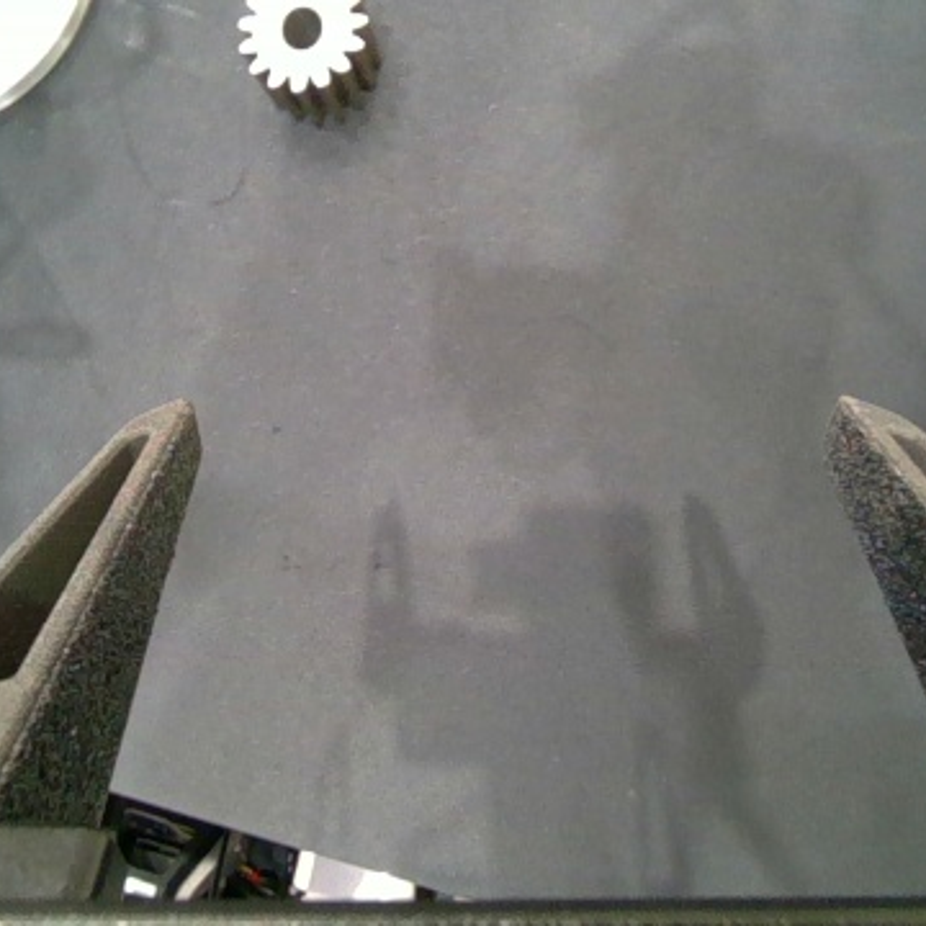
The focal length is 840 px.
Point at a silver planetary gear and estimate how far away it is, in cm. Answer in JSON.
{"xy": [307, 47], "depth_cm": 27.7}
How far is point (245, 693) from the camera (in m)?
0.29
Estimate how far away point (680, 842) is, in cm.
27.0
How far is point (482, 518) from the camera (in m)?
0.28
